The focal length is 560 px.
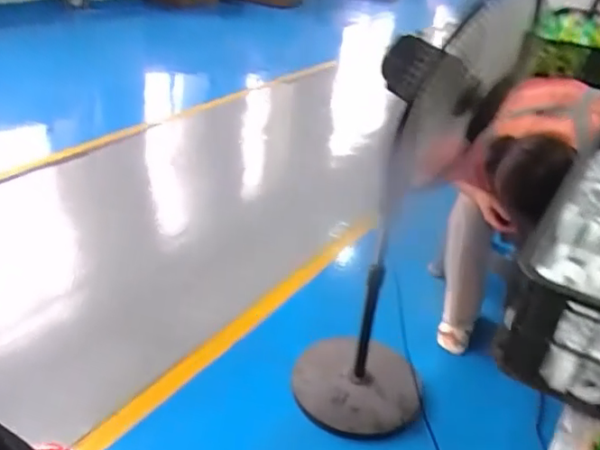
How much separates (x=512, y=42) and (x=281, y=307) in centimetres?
105.3

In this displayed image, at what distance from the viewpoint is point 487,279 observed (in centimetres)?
186.8

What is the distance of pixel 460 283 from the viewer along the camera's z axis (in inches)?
76.35

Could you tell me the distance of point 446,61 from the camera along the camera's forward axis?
0.93m

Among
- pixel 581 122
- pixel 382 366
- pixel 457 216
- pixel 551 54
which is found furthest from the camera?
pixel 551 54

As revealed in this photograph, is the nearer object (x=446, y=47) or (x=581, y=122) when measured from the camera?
(x=446, y=47)

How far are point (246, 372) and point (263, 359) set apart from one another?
0.06 m

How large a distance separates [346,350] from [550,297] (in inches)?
48.96

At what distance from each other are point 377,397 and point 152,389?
0.63 m

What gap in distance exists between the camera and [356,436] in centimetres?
148.4

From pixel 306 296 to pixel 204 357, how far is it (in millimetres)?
385

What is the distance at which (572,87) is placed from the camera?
1.44m

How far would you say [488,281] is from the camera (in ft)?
6.13

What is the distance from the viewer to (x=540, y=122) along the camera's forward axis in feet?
4.34

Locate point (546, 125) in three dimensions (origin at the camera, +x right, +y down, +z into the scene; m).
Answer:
(0.571, -0.230, 1.310)

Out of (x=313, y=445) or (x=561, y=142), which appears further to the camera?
(x=313, y=445)

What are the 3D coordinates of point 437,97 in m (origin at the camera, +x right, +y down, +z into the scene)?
(0.254, -0.235, 1.043)

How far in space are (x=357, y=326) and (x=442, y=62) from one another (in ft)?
3.54

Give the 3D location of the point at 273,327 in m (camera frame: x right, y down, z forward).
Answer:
(-0.080, 0.313, 1.713)

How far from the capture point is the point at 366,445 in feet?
4.79

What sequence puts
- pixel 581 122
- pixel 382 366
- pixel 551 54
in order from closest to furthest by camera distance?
pixel 581 122
pixel 382 366
pixel 551 54

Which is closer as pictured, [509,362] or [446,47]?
[509,362]

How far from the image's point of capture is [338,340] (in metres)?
1.80
